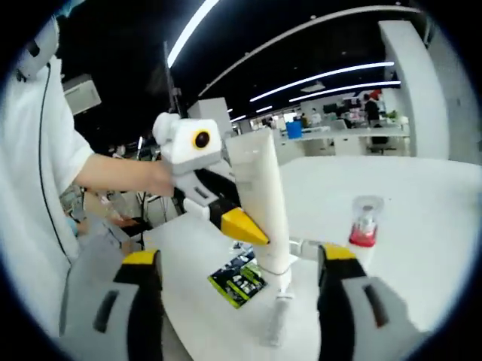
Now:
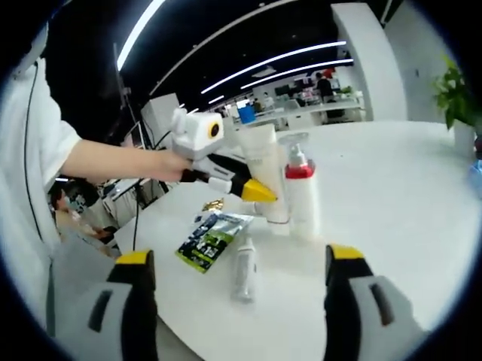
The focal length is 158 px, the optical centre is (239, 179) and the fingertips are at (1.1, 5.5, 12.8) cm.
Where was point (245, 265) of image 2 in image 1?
[283, 315]
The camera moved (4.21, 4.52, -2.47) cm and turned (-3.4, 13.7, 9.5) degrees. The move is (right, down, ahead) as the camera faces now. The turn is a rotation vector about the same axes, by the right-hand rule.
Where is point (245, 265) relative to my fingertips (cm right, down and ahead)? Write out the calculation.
In image 1: (283, 315)
Lens distortion: too large to triangulate
Depth by eye ≈ 19.7 cm
Right of the camera ≈ 0.8 cm
Down from the camera ≈ 12.0 cm
Offset = (right, down, depth) - fingertips = (0.8, 12.0, 19.7) - (1.1, 5.5, 12.8) = (-0.3, 6.5, 6.9) cm
If I closed now, would that point be between the fingertips? no
